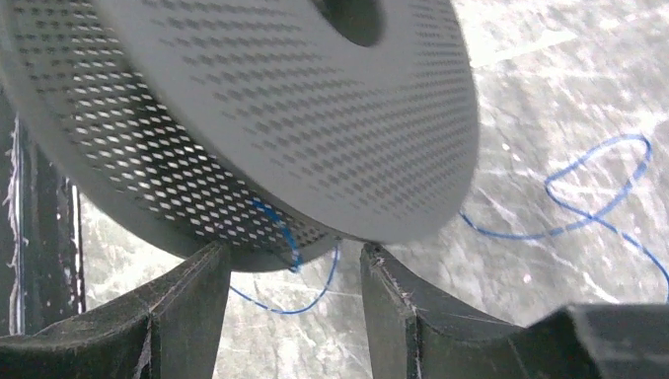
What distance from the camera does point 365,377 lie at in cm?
29.6

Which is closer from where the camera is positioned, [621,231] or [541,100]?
[621,231]

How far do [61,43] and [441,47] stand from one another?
6.19 inches

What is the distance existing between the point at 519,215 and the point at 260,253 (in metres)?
0.203

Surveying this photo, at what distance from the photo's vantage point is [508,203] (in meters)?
0.306

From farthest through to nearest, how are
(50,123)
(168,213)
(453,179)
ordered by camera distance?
(453,179) > (168,213) > (50,123)

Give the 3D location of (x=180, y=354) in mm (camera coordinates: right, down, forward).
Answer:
(-33, 36, 90)

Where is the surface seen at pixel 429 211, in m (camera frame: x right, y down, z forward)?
(0.034, 0.008, 0.156)

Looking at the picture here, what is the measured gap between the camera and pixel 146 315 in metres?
0.080

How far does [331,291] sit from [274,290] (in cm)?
4.4

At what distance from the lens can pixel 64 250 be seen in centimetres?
36.9

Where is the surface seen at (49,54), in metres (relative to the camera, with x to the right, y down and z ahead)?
(-0.092, -0.044, 0.134)

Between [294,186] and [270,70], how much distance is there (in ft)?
0.106

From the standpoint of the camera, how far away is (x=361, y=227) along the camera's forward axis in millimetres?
125

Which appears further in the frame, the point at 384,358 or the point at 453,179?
the point at 453,179

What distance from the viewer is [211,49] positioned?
10.1 centimetres

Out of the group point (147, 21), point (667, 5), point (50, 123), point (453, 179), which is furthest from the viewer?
point (667, 5)

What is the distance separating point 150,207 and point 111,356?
0.303 ft

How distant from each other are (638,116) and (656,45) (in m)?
0.055

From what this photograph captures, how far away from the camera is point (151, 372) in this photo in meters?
0.075

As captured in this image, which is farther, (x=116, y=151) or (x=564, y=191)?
(x=564, y=191)

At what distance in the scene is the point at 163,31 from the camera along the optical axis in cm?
9.2

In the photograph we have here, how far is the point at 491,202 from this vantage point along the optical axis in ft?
1.011
